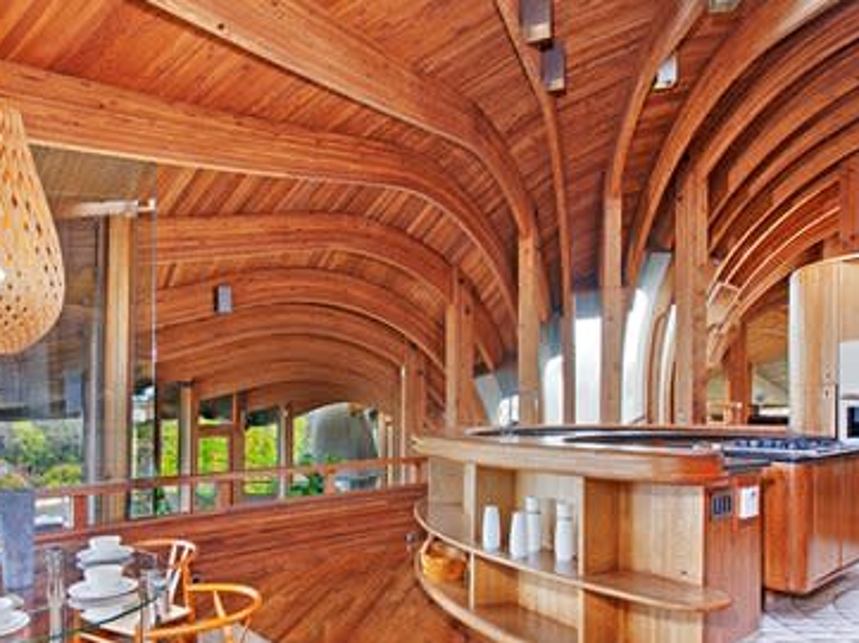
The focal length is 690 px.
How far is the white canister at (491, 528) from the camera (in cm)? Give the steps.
Edges: (491, 503), (491, 552)
True size ≈ 26.0 cm
Size in the image = 552 - 503 = 49 px
Depth = focal length · true size / size in the image = 690 · 26.0 / 49 = 366.1 cm
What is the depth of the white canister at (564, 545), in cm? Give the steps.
Edges: (563, 516), (564, 568)
True size ≈ 25.1 cm
Size in the image = √((564 - 563)² + (568 - 516)²) = 52 px
Depth = focal length · true size / size in the image = 690 · 25.1 / 52 = 333.1 cm
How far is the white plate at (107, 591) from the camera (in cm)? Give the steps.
Edges: (68, 591), (136, 588)
True size ≈ 25.0 cm
Size in the image = √((136 - 68)² + (591 - 588)²) = 68 px
Depth = focal length · true size / size in the image = 690 · 25.0 / 68 = 253.7 cm
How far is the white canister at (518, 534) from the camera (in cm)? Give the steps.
Edges: (518, 509), (518, 559)
True size ≈ 25.6 cm
Size in the image = 559 - 509 = 50 px
Depth = focal length · true size / size in the image = 690 · 25.6 / 50 = 353.3 cm
